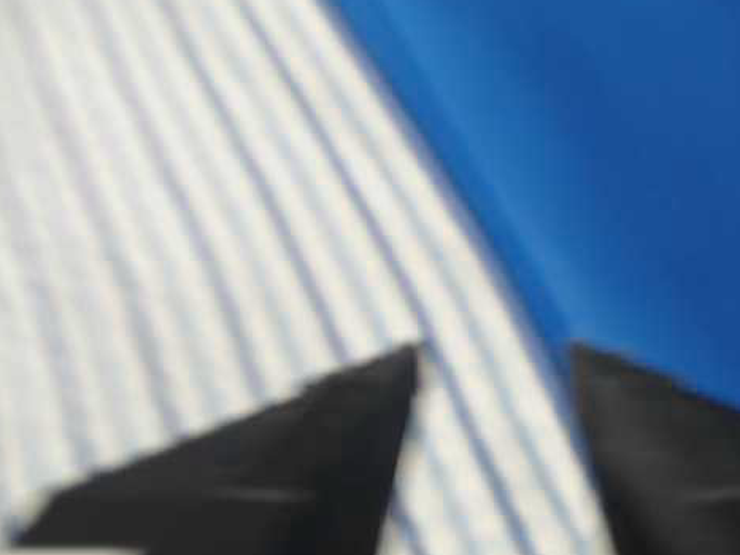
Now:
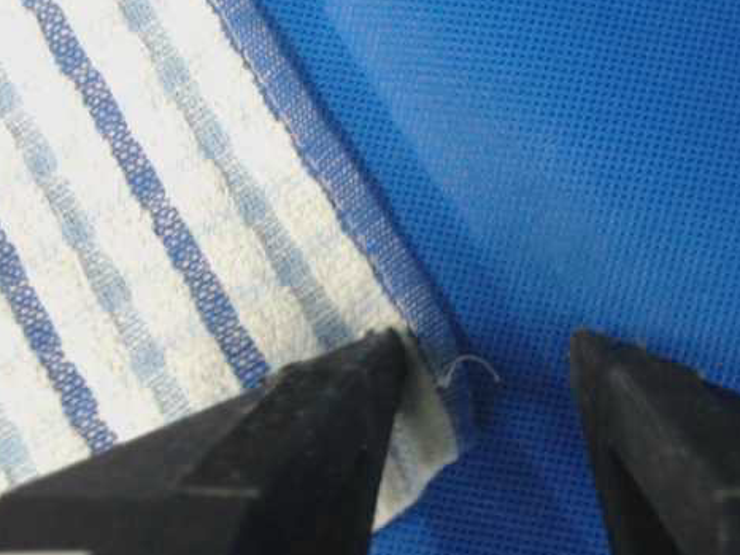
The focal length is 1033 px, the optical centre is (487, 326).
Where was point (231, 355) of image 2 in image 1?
[513, 527]
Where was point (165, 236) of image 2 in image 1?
[483, 462]
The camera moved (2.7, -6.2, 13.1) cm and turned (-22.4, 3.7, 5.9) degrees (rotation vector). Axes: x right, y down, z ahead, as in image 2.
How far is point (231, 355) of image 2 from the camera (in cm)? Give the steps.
Match in image 1: (513, 527)
Lens distortion: small
Without the rotation = (513, 527) rotated by (22.4, -3.7, -5.9) degrees = (445, 118)
Disparity in y = 118 − 355 = -237 px
Pixels from centre = 118 − 326 = -208 px
Depth = (focal length × move down − pixels from centre × move ahead) / disparity = (1033 × (-6.2) − (-208) × 13.1) / (-237) = (-6404.6 − (-2724.8)) / (-237) = -3679.8 / (-237) = 15.5 cm
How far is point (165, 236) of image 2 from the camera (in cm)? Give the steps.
Match in image 1: (483, 462)
Lens distortion: small
Without the rotation = (483, 462) rotated by (22.4, -3.7, -5.9) degrees = (407, 55)
Disparity in x = 407 − 165 = 242 px
Pixels from centre = 407 − 487 = -80 px
Depth = (focal length × move right − pixels from centre × move ahead) / disparity = (1033 × 2.7 − (-80) × 13.1) / 242 = (2789.1 − (-1048)) / 242 = 3837.1 / 242 = 15.9 cm
